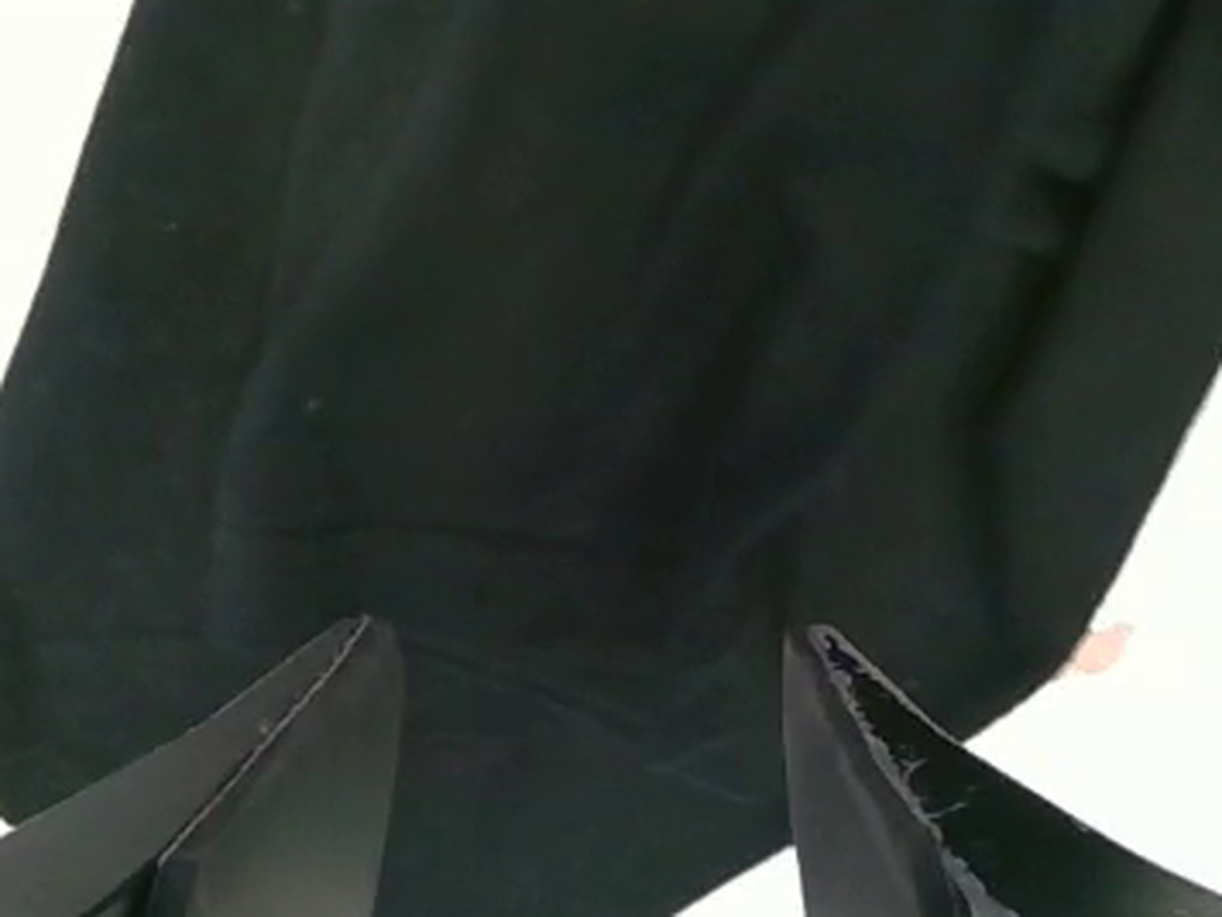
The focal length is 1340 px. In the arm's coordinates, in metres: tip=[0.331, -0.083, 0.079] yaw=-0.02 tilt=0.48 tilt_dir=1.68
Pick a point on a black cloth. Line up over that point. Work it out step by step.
Black cloth: at (701, 156)
Going straight down, the gripper lands at: (629, 434)
Offset right in the picture ~ 0.010 m
Offset up in the picture ~ 0.043 m
Picture right, in the arm's axes = (cos(yaw), sin(yaw)) = (cos(-0.02), sin(-0.02)) = (1.000, -0.020)
Picture up, in the arm's axes = (-sin(yaw), cos(yaw)) = (0.020, 1.000)
Move = offset right * picture right + offset up * picture up = 0.010 * (1.000, -0.020) + 0.043 * (0.020, 1.000) = (0.011, 0.043) m
New position = tip + move = (0.331, -0.083) + (0.011, 0.043) = (0.342, -0.040) m
Distance to move = sqrt(0.011**2 + 0.043**2) = 0.044 m
Already lined up (within 0.02 m)? 0.044 >= 0.02, so no
